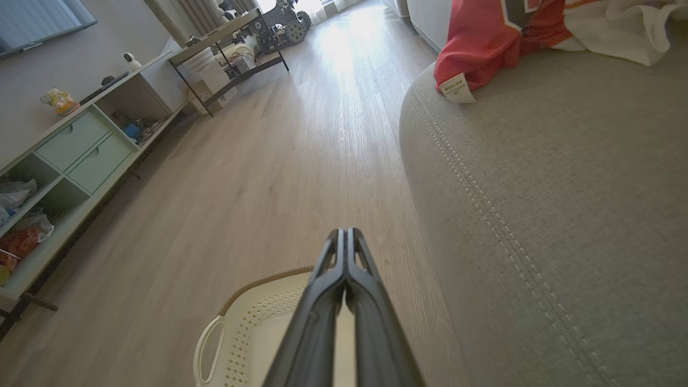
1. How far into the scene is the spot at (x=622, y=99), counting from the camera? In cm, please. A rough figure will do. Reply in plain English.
The spot at (x=622, y=99) is at a depth of 19 cm.
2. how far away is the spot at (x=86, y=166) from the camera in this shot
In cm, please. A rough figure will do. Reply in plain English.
Seen from the camera, the spot at (x=86, y=166) lies at a depth of 136 cm.
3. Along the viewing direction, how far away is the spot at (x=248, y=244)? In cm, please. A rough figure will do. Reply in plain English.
Along the camera's viewing axis, the spot at (x=248, y=244) is 86 cm out.
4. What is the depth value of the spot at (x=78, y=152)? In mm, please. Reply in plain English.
The camera sees the spot at (x=78, y=152) at a depth of 1341 mm.
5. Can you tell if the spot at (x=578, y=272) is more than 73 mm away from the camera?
Yep
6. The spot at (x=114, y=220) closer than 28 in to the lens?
Nope
